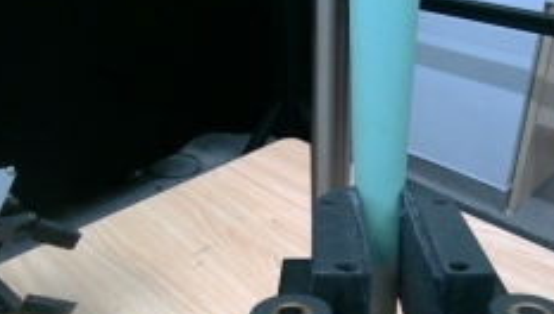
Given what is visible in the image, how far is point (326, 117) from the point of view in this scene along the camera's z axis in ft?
0.74

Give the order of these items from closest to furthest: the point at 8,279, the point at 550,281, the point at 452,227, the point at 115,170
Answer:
the point at 452,227 < the point at 550,281 < the point at 8,279 < the point at 115,170

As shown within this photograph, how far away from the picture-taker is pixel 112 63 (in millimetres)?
1632

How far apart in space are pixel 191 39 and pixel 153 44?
142mm

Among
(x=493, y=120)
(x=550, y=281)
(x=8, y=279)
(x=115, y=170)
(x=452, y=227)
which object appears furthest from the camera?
(x=115, y=170)

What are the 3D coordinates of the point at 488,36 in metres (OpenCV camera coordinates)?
(0.638, -0.362, 1.523)

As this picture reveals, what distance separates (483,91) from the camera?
159.9 cm

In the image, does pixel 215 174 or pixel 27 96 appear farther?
pixel 27 96

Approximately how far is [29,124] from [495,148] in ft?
4.60

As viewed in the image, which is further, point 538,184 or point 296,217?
point 538,184

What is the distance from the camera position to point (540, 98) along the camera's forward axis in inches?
58.78

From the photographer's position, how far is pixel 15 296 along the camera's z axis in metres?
0.43

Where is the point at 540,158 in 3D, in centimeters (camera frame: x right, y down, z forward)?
(90.7, 0.2, 169.0)

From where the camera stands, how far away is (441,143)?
5.884 feet

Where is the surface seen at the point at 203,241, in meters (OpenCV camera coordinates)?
(-0.088, 0.104, 0.638)

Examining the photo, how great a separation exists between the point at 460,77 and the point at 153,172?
1120 mm

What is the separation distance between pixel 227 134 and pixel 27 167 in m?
0.73

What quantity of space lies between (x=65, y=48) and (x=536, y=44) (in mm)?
1319

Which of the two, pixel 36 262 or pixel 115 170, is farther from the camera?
pixel 115 170

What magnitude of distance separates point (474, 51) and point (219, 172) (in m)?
1.11

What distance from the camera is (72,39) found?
1.52 m

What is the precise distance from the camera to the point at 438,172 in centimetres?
183.4

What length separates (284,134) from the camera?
194.4 cm
